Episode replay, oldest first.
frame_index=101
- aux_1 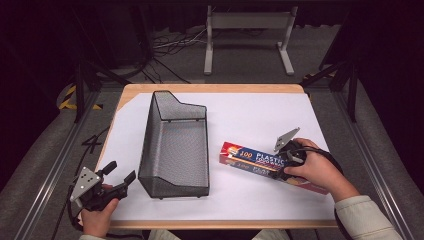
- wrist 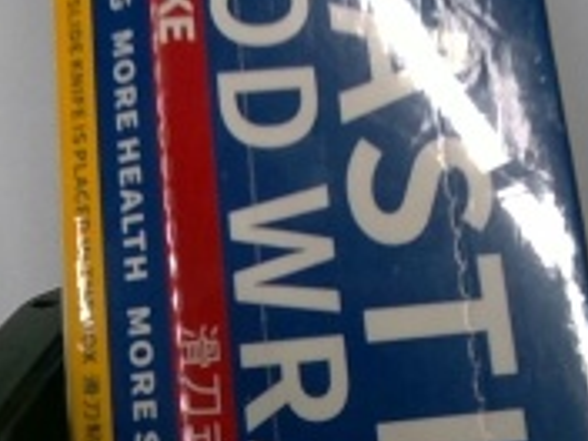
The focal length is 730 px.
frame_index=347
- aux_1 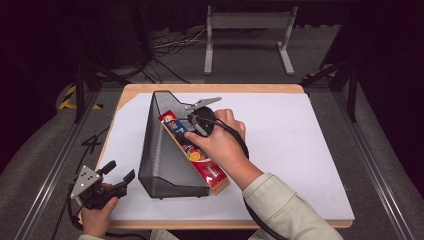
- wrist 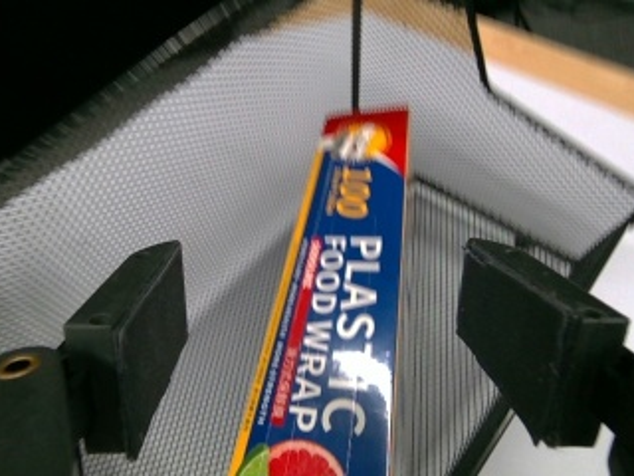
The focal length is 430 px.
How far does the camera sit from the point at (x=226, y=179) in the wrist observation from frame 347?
29.3 centimetres, roughly.
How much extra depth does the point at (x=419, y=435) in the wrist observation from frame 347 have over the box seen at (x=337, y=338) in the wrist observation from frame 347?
About 6.5 centimetres further away.
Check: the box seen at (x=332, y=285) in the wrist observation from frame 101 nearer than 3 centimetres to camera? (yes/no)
No
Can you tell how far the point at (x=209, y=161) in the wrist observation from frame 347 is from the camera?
The depth is 27.5 centimetres.
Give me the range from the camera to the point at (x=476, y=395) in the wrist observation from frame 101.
6.2 centimetres from the camera.
